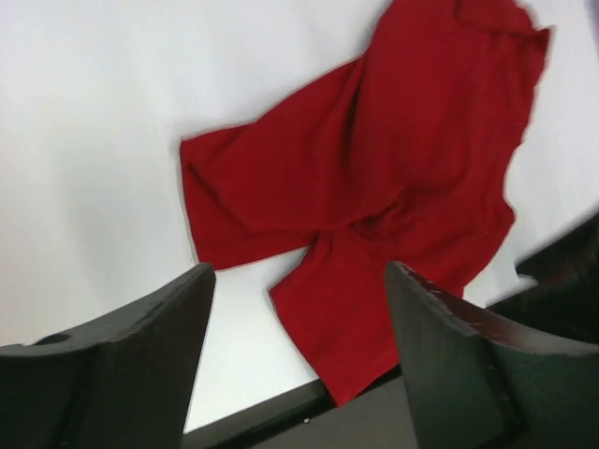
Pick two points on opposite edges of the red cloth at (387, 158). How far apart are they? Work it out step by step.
True size ≈ 30.6 cm
Edges: (315, 81), (486, 263)
Size in the image = √((486 − 315)² + (263 − 81)²) = 250 px
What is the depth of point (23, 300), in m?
0.306
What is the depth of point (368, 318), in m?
0.409
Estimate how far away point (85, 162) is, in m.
0.332
